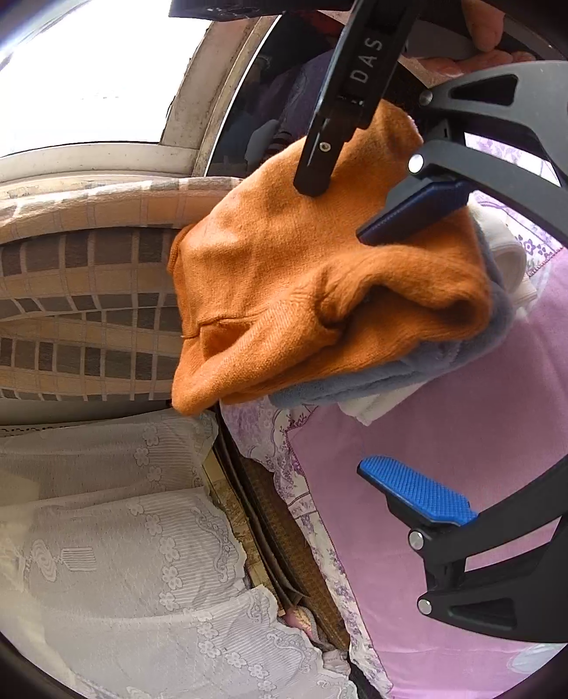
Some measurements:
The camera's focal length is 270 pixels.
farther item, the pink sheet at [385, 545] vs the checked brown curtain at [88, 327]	checked brown curtain
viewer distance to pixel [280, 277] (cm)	14.8
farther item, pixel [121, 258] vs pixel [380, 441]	pixel [380, 441]
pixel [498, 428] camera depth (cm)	18.8
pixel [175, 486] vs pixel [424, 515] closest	pixel [424, 515]
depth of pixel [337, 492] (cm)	33.2
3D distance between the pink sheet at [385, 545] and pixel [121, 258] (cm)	47.1
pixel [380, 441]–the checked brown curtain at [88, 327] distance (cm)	43.6
